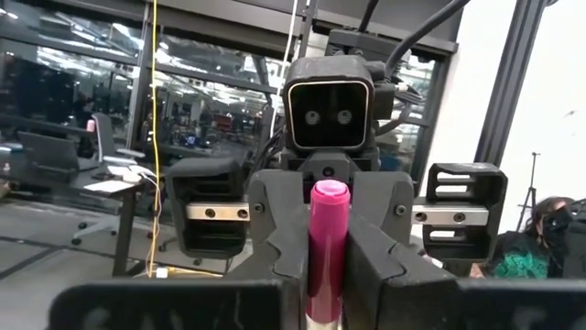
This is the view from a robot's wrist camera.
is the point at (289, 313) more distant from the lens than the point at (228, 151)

Nope

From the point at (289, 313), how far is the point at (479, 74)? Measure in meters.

3.52 m

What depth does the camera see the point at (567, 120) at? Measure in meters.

2.56 m

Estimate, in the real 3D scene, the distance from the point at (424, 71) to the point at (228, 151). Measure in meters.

2.46 m

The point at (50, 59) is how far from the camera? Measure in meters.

3.18 m

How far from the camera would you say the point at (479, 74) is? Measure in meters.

2.91 m

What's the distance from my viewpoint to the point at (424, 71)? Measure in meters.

3.46 m

